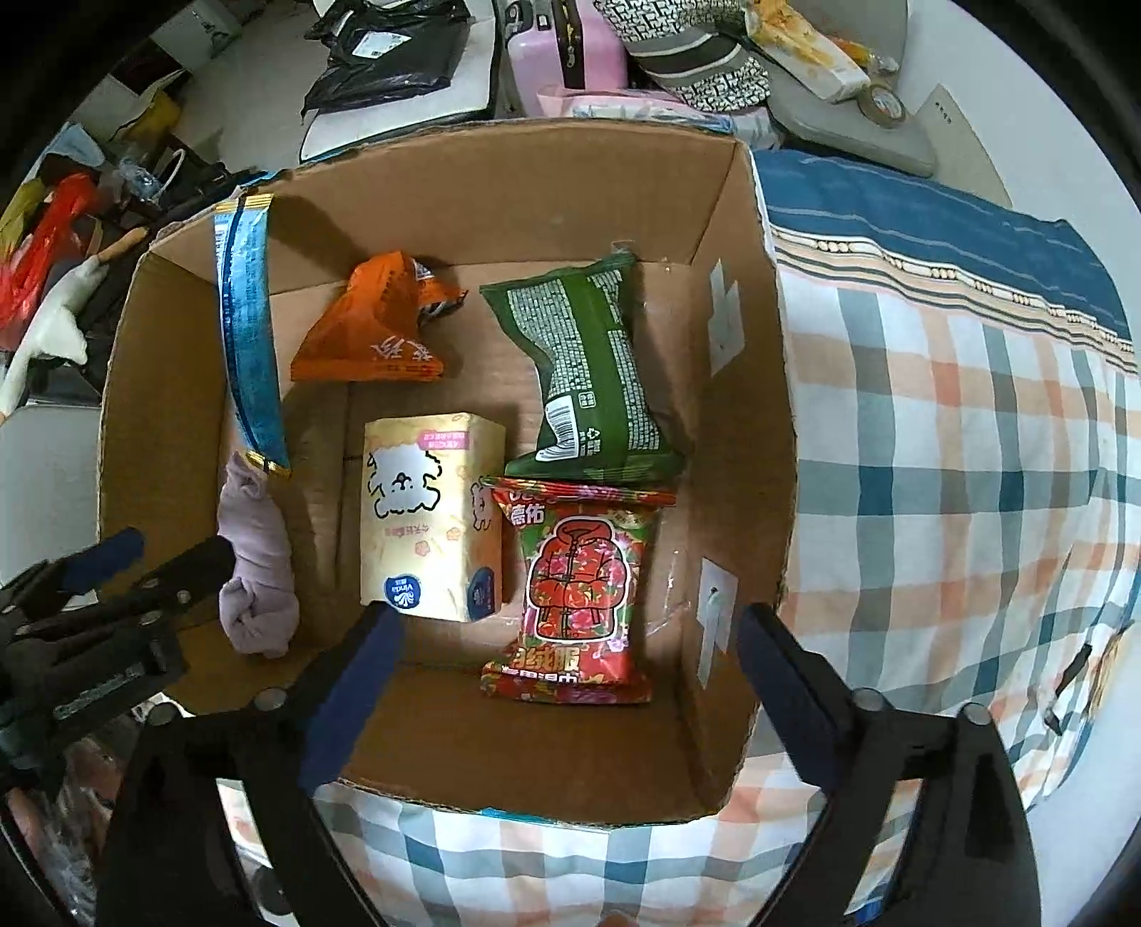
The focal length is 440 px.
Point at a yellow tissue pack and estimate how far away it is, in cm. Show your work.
Location: (423, 520)
Endpoints: (430, 619), (434, 414)
Apparent size = sqrt((434 - 430)^2 + (619 - 414)^2) = 205 px
Physical size ≈ 9.1 cm
Distance = focal length * physical size / apparent size = 440 * 9.1 / 205 = 19.5 cm
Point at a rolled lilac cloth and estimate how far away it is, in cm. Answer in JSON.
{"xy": [254, 562], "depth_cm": 19.4}
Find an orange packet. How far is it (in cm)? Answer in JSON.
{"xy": [371, 334], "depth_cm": 19.1}
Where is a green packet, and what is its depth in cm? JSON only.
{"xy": [595, 377], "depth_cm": 17.4}
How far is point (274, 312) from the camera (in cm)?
24.4
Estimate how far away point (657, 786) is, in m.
0.131
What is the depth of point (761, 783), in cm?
21.2
